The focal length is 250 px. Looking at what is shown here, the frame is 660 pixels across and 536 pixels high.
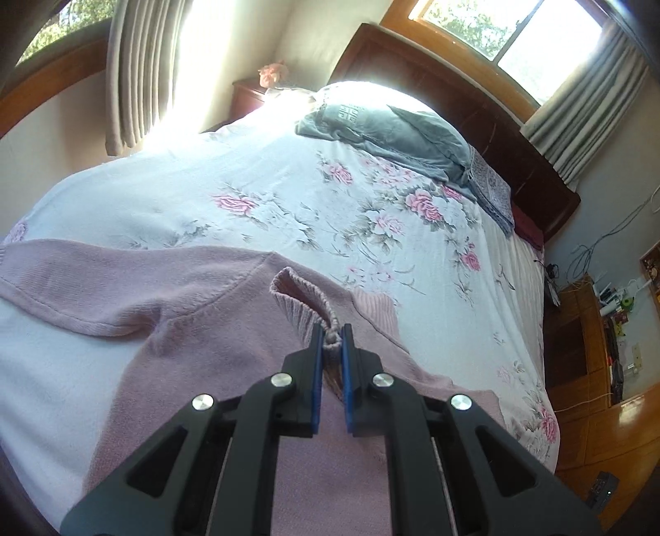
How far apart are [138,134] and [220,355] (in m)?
1.05

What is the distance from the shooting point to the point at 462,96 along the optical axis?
3.483ft

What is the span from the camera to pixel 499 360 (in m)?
0.51

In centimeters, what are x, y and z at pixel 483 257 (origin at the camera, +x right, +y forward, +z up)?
(55.3, 80.4, 4.9)

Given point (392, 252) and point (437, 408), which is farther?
point (392, 252)

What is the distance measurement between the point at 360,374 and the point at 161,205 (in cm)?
44.2

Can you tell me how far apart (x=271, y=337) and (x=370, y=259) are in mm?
393

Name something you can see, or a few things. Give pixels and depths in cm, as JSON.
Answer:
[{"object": "floral bedspread", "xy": [289, 206], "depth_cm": 57.2}, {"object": "pink sweater", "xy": [198, 330], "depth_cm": 23.3}]

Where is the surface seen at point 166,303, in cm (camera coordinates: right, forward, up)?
(-17.4, 22.4, -3.4)

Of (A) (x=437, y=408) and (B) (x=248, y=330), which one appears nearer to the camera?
(A) (x=437, y=408)

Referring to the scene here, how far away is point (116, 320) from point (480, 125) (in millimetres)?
1708

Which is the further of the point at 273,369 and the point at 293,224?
the point at 293,224

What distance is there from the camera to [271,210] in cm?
51.7

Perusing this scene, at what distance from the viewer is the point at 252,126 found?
0.73 m

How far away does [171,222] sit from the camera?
0.34m

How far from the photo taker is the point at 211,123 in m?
1.33

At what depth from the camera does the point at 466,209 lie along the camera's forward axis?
35.18 inches

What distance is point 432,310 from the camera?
0.57 m
